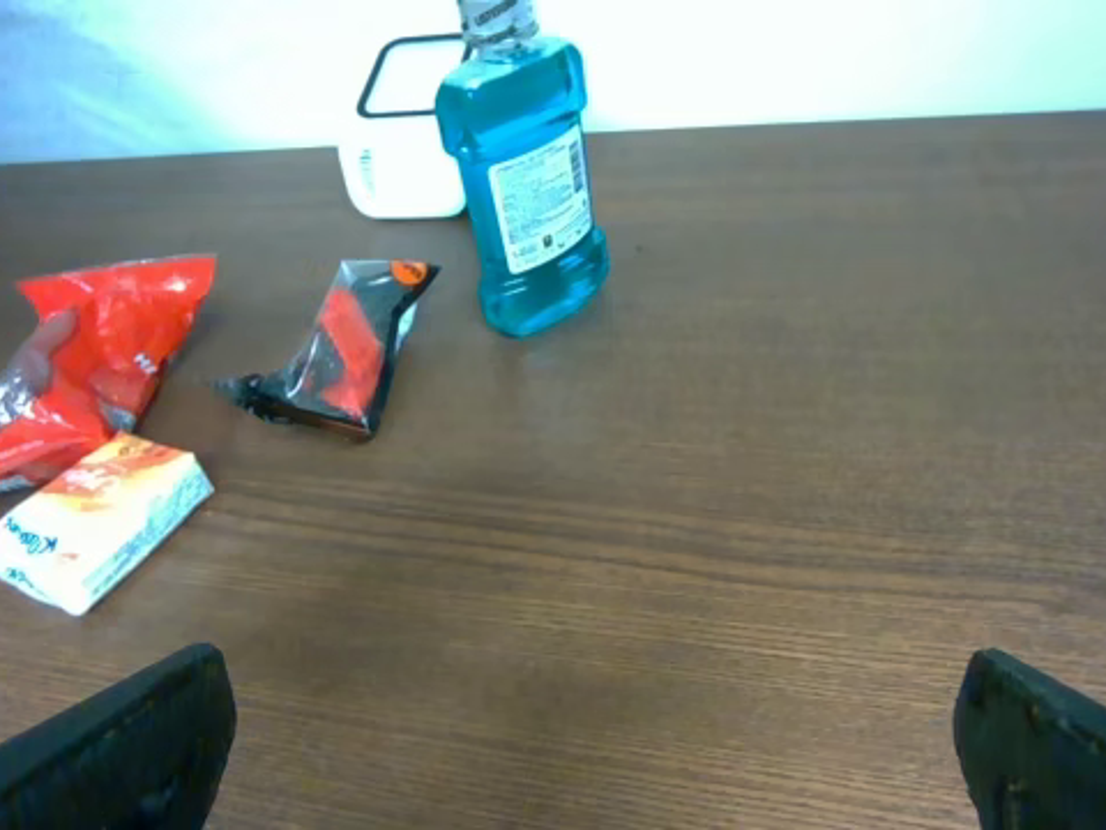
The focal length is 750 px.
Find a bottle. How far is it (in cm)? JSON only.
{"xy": [512, 95], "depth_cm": 33.0}
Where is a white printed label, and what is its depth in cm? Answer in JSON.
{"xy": [538, 183], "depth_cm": 36.0}
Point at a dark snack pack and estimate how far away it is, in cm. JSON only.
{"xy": [328, 390], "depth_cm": 35.4}
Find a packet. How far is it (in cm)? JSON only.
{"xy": [72, 390], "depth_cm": 35.8}
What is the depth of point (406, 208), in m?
0.520
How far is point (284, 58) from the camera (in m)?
0.619
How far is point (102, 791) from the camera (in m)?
0.071
